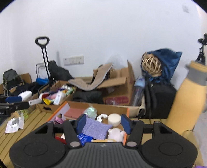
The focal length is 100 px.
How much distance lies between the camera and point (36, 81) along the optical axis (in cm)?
96.2

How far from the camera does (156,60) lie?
650 mm

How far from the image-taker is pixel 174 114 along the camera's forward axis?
0.939 feet

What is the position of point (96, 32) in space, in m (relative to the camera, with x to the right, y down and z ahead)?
(-0.070, -0.575, 0.778)

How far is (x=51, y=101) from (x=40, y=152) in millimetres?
523

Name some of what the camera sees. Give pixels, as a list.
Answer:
- tall yellow thermos jug (187, 95)

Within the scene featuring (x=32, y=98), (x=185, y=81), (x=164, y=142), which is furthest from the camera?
(x=32, y=98)

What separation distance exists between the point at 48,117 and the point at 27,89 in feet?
1.906

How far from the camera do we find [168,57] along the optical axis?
1.984ft

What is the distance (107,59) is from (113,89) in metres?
0.413

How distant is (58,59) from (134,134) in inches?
44.90

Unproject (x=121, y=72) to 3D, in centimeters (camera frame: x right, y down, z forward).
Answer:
(15.2, -18.0, 80.2)

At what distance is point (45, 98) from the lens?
20.18 inches

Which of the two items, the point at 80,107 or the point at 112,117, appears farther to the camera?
the point at 80,107

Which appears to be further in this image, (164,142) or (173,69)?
(173,69)

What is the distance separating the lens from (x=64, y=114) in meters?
0.452

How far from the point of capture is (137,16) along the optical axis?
628mm

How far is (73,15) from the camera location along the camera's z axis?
2.312 ft
